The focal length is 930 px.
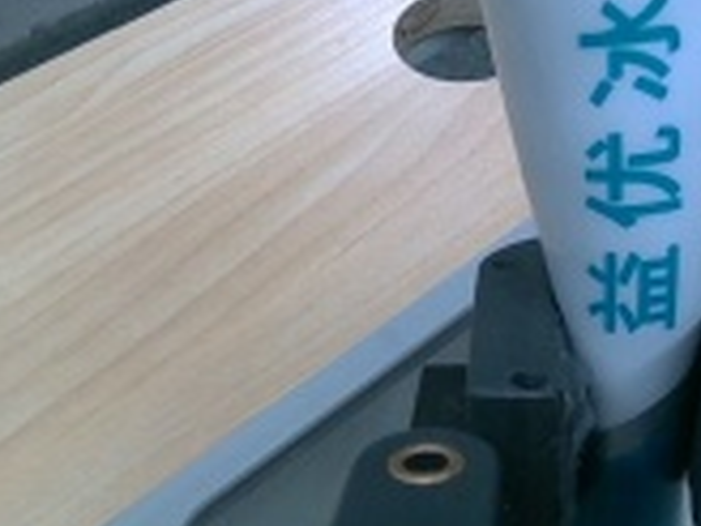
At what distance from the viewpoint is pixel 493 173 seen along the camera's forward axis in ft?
0.918

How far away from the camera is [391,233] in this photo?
0.272m

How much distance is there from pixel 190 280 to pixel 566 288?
19.8 cm

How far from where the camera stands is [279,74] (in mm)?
318

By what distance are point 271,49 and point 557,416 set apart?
26.9 cm

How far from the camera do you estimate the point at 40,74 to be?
1.097 feet

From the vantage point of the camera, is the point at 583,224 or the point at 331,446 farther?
the point at 331,446

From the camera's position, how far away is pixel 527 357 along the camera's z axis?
8.1 centimetres

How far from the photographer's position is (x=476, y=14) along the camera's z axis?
1.106ft

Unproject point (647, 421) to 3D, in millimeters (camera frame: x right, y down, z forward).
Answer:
(29, 15, 87)

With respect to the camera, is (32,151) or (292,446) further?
(32,151)

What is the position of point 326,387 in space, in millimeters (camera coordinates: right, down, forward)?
(-2, 15, 115)

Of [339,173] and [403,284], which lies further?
[339,173]

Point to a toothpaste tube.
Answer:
[643,74]

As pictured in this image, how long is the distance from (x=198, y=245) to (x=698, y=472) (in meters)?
0.209

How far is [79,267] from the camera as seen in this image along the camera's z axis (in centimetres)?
28.1

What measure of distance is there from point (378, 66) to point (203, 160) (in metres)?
0.066

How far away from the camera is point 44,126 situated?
319mm
